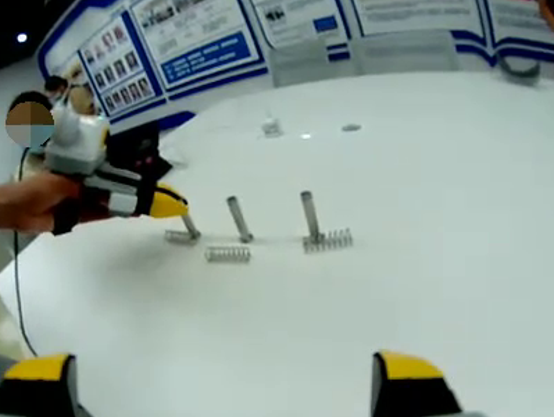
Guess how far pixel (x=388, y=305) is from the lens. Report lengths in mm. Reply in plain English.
From where the picture was taken, pixel (x=388, y=305) is about 219 mm away.
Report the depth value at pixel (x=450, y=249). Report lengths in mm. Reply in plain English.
Pixel (x=450, y=249) sits 246 mm from the camera.
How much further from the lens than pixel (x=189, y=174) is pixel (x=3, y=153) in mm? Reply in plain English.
Pixel (x=3, y=153) is farther from the camera than pixel (x=189, y=174) by 2119 mm.
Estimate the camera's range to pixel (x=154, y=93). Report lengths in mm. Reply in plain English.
From the viewpoint of this photo, pixel (x=154, y=93) is 2766 mm away.
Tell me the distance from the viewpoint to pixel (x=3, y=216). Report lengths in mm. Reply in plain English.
The z-distance from the camera to pixel (x=3, y=216) is 211 mm.
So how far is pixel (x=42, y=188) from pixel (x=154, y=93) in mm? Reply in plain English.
The straight-line distance between pixel (x=42, y=188) and pixel (x=154, y=93) is 2990 mm.
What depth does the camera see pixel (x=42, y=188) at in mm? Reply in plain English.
The distance between the camera and pixel (x=42, y=188) comes out to 238 mm.
